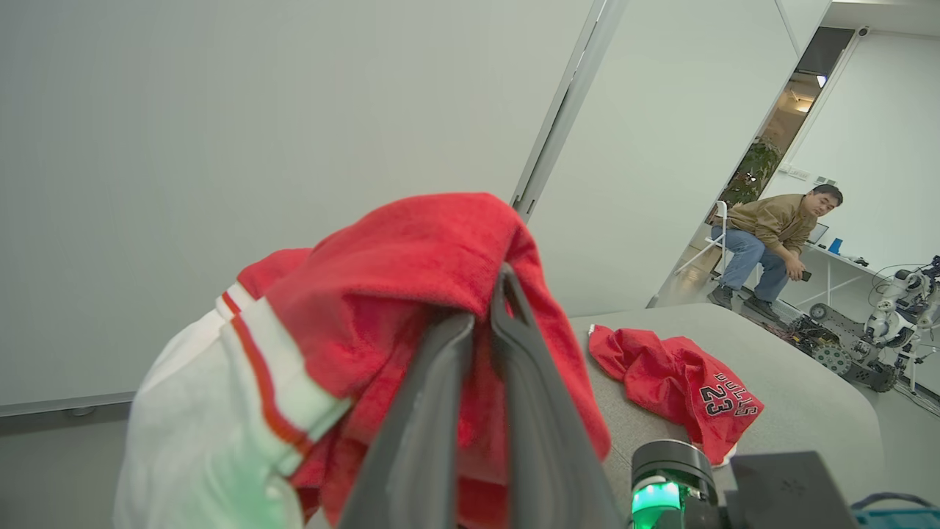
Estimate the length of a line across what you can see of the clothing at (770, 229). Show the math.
Real span: about 40.5 cm
Edge pixels: (768, 248), (775, 196)
Span in the image = sqrt((775 - 768)^2 + (248 - 196)^2) = 52 px
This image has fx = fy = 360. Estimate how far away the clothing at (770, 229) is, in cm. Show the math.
Depth = focal length * real span / span in the image = 360 * 40.5 / 52 = 280.4 cm
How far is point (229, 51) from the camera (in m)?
0.390
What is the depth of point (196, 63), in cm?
37.9
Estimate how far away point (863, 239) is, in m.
2.839
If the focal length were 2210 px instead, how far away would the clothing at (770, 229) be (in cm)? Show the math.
Depth = focal length * real span / span in the image = 2210 * 40.5 / 52 = 1721.2 cm
